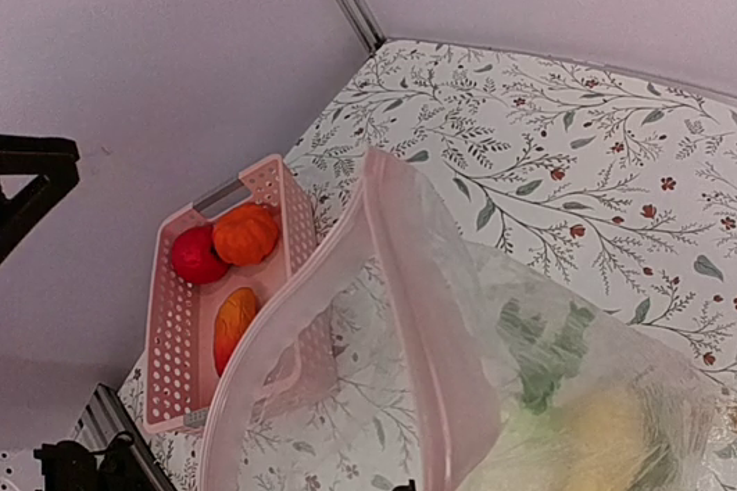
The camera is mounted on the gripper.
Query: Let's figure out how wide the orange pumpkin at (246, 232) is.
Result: 8.2 cm.
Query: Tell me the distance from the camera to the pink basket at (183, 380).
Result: 50.0 cm.
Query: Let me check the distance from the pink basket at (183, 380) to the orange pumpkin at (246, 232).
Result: 19.3 cm.
